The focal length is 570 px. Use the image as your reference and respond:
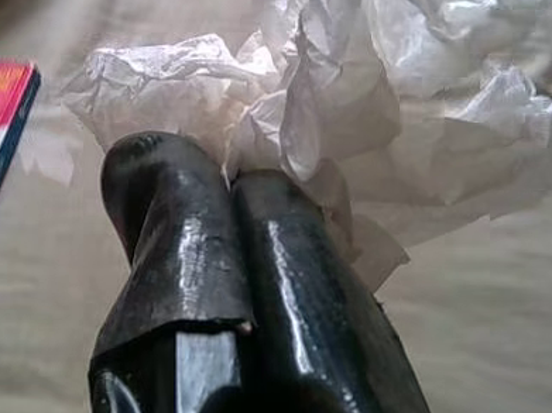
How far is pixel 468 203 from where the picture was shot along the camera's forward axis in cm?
11.2

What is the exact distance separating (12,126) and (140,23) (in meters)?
0.128

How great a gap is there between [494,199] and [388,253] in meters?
0.022

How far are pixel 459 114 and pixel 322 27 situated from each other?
0.102ft

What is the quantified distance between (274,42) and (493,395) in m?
0.208

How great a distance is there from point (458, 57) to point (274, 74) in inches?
1.38

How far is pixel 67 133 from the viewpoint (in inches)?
11.67

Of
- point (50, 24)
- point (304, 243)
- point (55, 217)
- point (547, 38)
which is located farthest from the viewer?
point (547, 38)

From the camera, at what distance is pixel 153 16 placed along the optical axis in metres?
0.374

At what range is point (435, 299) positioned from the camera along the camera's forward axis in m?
0.281

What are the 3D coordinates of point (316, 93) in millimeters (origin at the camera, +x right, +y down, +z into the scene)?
(7, -20, 100)

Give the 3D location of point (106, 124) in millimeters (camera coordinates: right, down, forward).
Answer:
(-35, -17, 113)

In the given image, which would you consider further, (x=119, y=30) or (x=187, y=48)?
(x=119, y=30)

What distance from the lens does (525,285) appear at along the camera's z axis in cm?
29.5

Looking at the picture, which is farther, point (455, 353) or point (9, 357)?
point (455, 353)

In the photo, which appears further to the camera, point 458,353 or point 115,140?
point 458,353

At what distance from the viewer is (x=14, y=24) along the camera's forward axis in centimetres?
33.9

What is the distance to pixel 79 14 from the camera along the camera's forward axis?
358 millimetres

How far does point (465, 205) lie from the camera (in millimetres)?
113

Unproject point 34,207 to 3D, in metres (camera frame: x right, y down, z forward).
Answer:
(-0.117, 0.001, 0.264)

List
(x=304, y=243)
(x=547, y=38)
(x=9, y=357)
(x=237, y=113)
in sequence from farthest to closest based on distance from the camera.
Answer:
(x=547, y=38)
(x=9, y=357)
(x=237, y=113)
(x=304, y=243)

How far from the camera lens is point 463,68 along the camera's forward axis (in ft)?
0.360

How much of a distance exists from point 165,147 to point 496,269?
0.813 feet
